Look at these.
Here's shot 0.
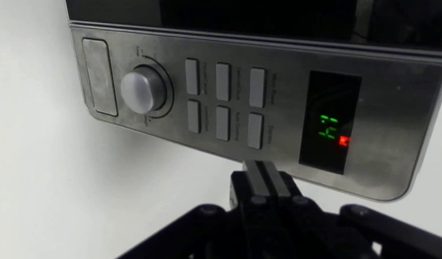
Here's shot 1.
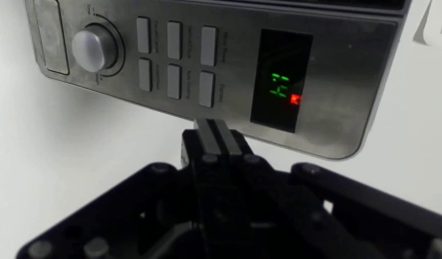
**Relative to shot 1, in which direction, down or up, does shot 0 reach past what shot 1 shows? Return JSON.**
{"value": "up"}

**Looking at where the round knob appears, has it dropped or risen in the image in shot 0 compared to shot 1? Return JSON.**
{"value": "dropped"}

